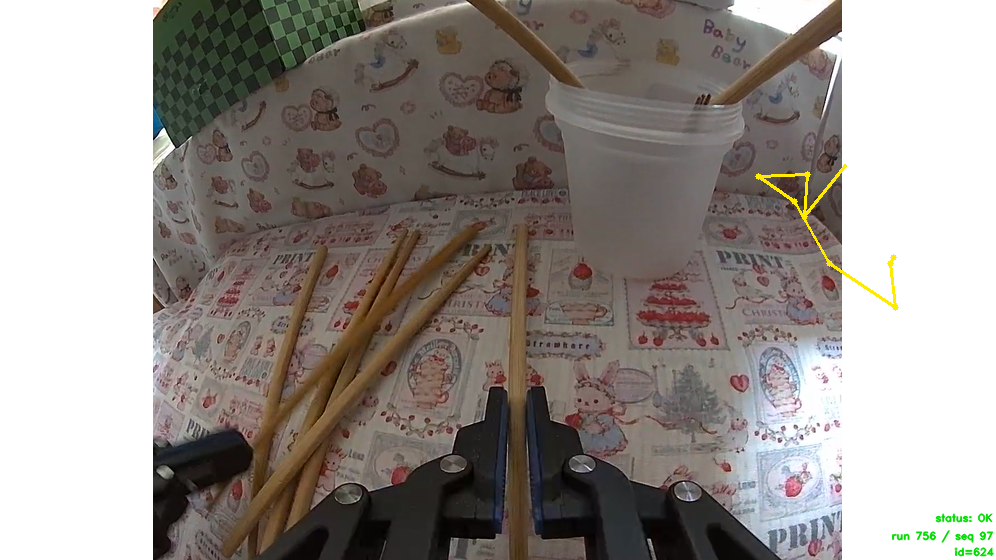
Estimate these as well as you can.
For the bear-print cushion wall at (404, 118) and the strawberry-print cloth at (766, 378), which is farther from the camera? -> bear-print cushion wall
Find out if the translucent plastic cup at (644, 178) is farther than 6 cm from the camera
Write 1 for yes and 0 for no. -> 1
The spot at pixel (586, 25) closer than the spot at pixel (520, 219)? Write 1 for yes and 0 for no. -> 1
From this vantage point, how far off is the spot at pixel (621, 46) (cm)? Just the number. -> 16.0
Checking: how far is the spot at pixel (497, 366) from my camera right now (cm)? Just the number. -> 15.8
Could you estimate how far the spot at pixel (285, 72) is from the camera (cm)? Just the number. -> 16.7
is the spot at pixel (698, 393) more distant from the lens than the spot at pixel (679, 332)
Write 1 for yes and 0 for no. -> 0
